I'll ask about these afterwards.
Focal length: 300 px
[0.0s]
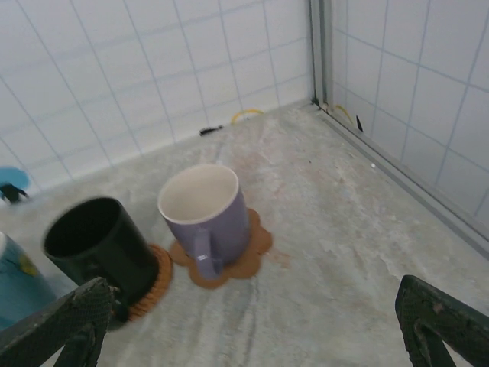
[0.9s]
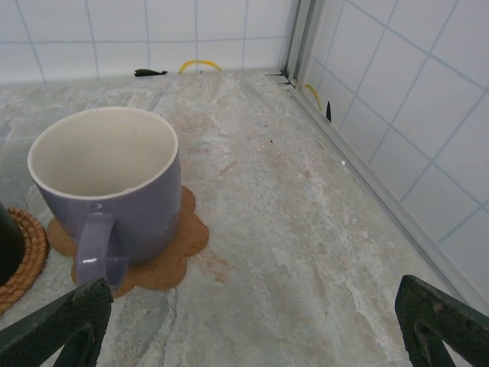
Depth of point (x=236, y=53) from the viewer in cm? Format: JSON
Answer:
{"result_cm": 49.5}
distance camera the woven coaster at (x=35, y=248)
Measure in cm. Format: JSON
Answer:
{"result_cm": 22.5}
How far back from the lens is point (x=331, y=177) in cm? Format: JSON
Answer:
{"result_cm": 32.7}
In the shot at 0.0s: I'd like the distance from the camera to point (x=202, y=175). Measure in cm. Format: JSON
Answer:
{"result_cm": 34.3}
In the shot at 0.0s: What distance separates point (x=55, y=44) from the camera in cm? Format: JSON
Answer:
{"result_cm": 44.8}
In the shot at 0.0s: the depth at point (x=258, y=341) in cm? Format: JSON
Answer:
{"result_cm": 27.7}
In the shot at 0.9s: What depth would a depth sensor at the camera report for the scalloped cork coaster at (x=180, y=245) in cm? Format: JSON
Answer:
{"result_cm": 24.0}
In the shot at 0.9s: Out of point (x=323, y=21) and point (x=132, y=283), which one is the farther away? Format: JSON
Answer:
{"result": "point (x=323, y=21)"}
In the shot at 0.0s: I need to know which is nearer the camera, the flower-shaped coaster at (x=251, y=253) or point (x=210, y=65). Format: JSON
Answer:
{"result": "flower-shaped coaster at (x=251, y=253)"}
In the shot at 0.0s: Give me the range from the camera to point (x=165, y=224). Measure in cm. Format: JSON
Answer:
{"result_cm": 41.4}
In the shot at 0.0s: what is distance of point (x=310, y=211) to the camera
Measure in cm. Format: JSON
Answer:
{"result_cm": 38.2}
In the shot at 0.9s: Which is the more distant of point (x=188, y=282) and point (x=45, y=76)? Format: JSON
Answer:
{"result": "point (x=45, y=76)"}
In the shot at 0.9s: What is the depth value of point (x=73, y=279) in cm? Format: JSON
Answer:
{"result_cm": 21.4}
